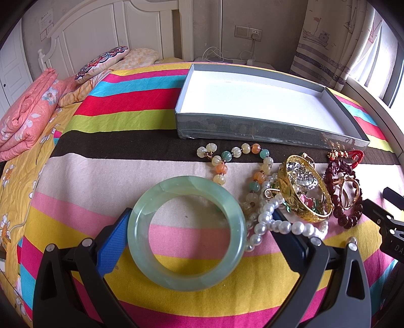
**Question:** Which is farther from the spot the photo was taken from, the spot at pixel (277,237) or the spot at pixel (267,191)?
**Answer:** spot at pixel (267,191)

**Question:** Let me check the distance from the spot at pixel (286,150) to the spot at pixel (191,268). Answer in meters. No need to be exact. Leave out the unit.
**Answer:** 0.15

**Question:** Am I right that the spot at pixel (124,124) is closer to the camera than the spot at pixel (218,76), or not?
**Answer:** yes

